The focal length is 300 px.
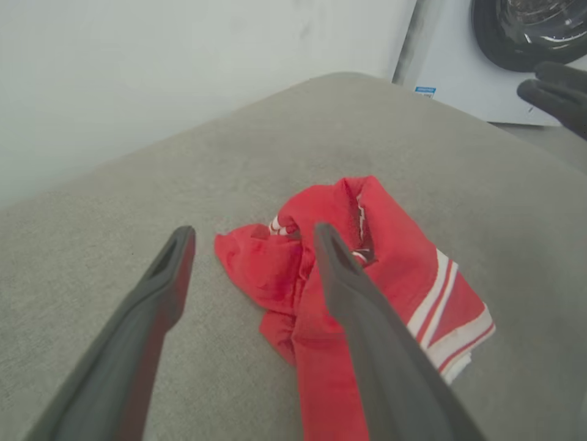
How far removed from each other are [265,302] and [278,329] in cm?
2.1

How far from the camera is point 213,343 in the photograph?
8.75 inches

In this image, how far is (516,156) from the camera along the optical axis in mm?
425

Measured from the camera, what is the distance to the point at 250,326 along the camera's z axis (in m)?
0.233

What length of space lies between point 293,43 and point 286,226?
0.632m

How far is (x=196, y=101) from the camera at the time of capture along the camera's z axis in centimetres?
59.3

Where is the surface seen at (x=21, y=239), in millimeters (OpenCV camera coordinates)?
(-275, 19, 275)

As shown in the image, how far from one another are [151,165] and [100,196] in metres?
0.073

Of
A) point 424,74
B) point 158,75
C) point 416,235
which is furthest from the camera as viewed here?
point 424,74

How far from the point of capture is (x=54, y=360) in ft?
0.664

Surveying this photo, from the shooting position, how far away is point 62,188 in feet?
1.086

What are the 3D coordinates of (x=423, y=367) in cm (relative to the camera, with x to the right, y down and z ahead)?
(2.5, 2.9, 6.0)

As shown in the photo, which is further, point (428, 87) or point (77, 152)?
point (428, 87)

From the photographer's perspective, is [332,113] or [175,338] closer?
[175,338]

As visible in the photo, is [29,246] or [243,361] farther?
[29,246]

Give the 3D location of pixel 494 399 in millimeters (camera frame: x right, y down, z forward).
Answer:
(148, 132, 229)

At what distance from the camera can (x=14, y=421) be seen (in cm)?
17.6

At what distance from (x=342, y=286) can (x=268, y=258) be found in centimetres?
14.7

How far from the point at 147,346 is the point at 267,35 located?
0.708 meters

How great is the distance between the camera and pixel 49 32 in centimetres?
36.5

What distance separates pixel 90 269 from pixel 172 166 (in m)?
0.157

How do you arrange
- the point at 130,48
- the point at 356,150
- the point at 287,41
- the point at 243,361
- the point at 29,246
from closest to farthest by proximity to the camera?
1. the point at 243,361
2. the point at 29,246
3. the point at 356,150
4. the point at 130,48
5. the point at 287,41

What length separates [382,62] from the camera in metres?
1.032
